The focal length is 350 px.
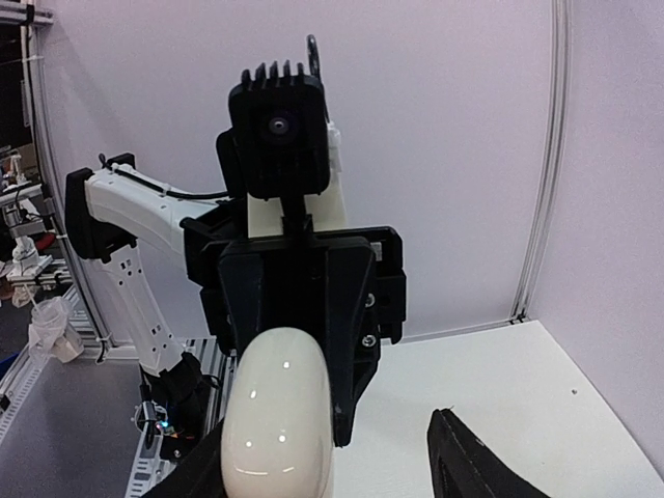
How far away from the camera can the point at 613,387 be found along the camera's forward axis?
0.491 meters

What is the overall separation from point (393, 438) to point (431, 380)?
6.05 inches

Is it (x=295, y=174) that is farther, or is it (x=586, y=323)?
(x=586, y=323)

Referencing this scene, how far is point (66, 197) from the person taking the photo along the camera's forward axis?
338 mm

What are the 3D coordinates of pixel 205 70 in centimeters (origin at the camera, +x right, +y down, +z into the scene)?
(-21.1, -29.5, 51.0)

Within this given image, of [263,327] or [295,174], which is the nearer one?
[263,327]

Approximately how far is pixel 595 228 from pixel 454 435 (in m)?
0.681

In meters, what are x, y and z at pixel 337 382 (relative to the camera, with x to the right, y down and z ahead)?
(0.001, 0.041, 0.104)

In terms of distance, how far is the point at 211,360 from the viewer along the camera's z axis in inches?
27.34

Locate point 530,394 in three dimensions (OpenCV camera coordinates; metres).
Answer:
(0.375, 0.279, 0.563)

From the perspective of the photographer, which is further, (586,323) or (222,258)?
(586,323)

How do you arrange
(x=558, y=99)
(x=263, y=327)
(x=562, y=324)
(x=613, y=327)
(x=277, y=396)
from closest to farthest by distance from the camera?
1. (x=277, y=396)
2. (x=263, y=327)
3. (x=613, y=327)
4. (x=558, y=99)
5. (x=562, y=324)

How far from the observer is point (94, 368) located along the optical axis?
64.0cm

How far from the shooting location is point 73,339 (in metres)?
0.642

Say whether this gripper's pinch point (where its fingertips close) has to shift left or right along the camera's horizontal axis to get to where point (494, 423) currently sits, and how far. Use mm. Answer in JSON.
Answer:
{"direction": "right", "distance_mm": 278}

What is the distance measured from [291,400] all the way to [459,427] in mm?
46

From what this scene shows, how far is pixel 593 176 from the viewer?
1.772 ft

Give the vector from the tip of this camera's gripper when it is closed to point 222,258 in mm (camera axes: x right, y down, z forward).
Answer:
(-49, -48, 54)

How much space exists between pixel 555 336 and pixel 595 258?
22.4 centimetres

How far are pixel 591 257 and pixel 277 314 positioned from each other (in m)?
0.670

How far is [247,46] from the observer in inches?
19.77

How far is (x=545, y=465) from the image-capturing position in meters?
0.424

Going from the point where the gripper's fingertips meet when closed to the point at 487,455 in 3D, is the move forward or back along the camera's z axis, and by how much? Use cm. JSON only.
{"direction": "back", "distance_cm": 2.9}

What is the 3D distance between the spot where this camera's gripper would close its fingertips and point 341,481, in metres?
0.463

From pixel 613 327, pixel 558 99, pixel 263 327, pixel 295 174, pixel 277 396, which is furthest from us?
pixel 558 99

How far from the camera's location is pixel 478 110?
0.596m

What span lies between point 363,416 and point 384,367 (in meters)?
0.130
